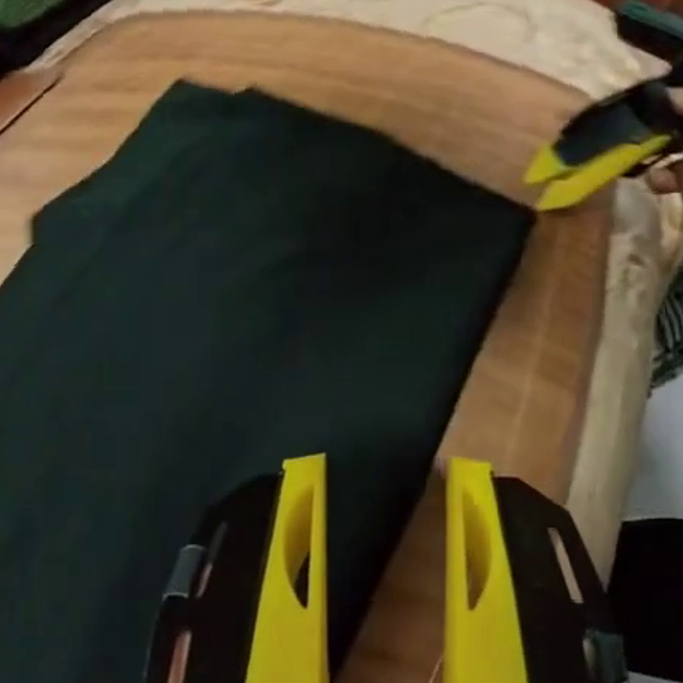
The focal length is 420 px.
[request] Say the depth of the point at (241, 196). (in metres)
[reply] 0.302 metres
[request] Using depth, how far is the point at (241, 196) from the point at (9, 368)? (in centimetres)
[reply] 20.1 centimetres
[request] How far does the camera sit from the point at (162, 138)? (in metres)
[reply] 0.340 metres
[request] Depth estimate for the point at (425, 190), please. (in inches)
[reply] 12.3 inches
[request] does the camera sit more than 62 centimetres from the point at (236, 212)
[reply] no
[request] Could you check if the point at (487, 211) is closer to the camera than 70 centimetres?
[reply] yes
